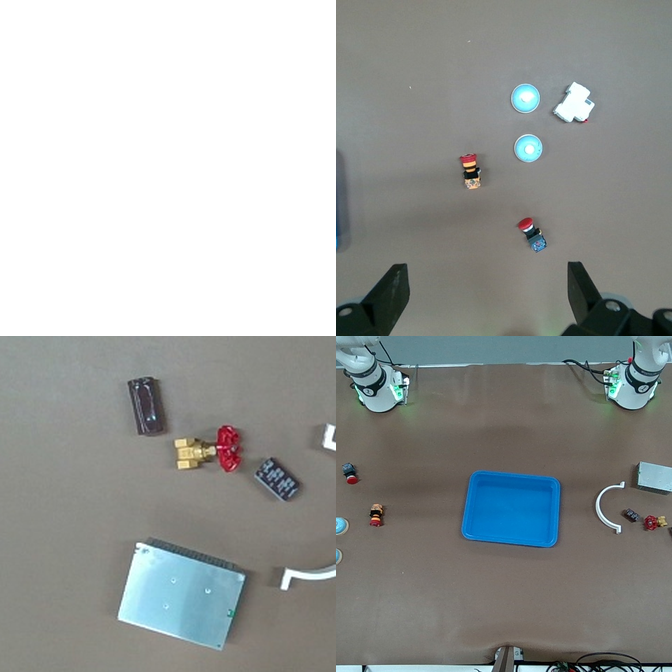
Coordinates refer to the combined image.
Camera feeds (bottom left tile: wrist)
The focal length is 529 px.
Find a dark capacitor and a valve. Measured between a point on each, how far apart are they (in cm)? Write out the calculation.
Dark capacitor: pixel (147, 406), depth ~ 59.2 cm
Valve: pixel (211, 451), depth ~ 59.8 cm
Offset in the image plane ~ 8.7 cm
Depth offset = 59.8 - 59.2 = 0.6 cm
Distance = sqrt(offset in the image plane**2 + depth offset**2) = sqrt(8.7**2 + 0.6**2) = 8.7 cm
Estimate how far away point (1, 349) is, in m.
0.613
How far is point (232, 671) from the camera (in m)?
0.668
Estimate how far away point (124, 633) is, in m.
0.666
